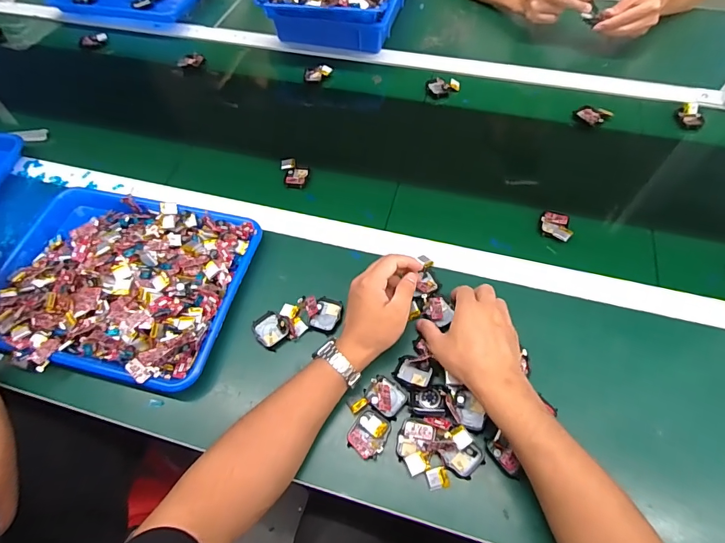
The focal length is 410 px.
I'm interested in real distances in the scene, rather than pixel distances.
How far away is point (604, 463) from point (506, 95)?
0.62 metres

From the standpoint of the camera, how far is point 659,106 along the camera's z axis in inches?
27.05

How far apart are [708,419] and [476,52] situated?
739mm

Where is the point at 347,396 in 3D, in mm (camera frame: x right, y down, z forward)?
(-17, 141, 461)

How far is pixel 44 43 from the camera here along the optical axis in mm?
1078

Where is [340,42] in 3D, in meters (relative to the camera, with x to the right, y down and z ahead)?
(-0.042, -0.449, 0.798)

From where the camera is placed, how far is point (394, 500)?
418mm

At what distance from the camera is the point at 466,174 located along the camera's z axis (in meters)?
1.27

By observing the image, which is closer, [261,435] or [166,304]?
[261,435]

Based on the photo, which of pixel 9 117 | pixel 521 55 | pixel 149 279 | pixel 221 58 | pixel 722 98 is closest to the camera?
pixel 149 279

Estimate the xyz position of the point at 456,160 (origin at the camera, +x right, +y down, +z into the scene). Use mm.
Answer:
(291, -345, 1267)

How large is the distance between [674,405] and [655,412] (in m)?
0.02

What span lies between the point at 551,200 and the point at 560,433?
3.169 feet

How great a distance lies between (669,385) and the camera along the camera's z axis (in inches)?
18.06

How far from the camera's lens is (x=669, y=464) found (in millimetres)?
423

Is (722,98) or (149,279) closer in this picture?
(149,279)

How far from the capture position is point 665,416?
0.45 m

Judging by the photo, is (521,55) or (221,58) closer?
(521,55)

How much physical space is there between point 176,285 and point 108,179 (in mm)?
282

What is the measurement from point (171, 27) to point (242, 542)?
116.0cm

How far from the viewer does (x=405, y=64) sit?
0.80 meters

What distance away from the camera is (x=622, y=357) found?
48.0 centimetres

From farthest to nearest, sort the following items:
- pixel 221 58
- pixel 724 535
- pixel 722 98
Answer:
pixel 221 58, pixel 722 98, pixel 724 535
